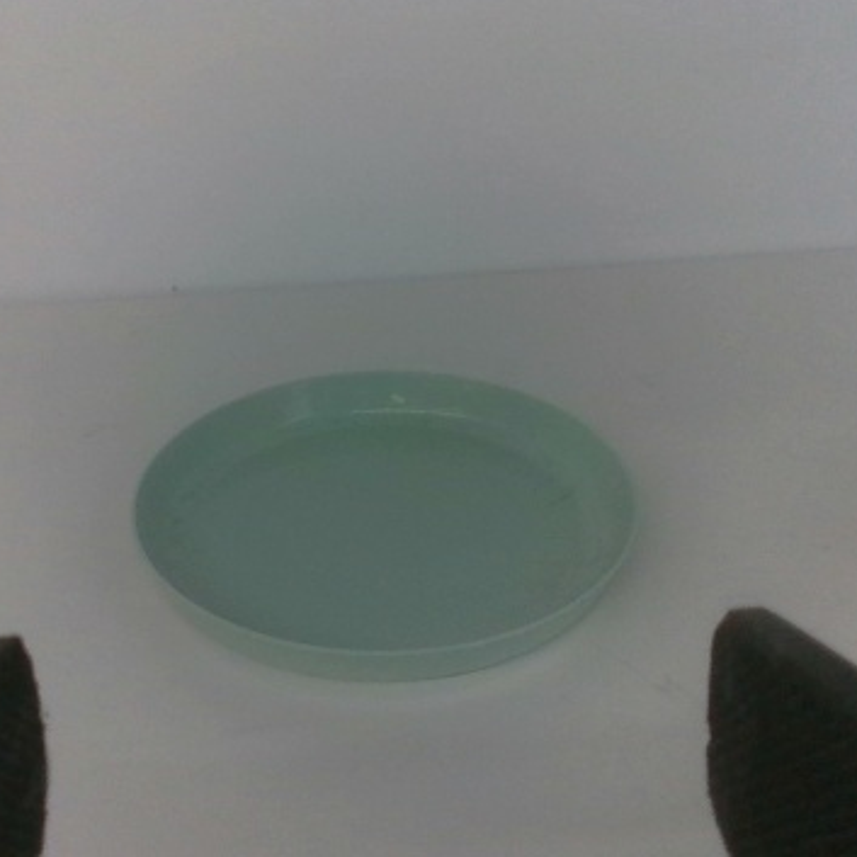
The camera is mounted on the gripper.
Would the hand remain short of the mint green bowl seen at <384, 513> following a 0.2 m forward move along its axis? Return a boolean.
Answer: True
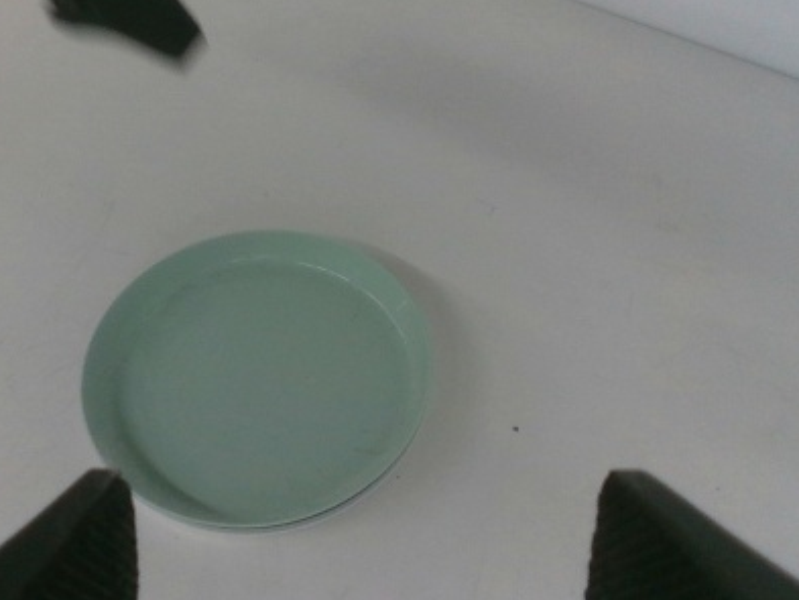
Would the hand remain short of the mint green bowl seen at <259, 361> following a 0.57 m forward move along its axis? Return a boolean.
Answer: False
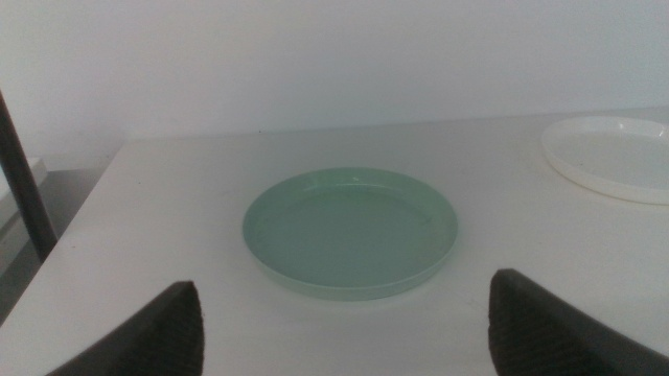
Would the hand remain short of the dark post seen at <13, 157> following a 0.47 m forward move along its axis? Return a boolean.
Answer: False
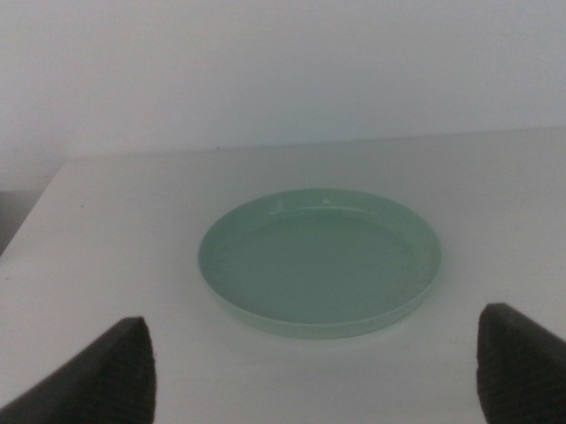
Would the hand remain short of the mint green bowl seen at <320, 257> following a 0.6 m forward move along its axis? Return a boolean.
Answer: False
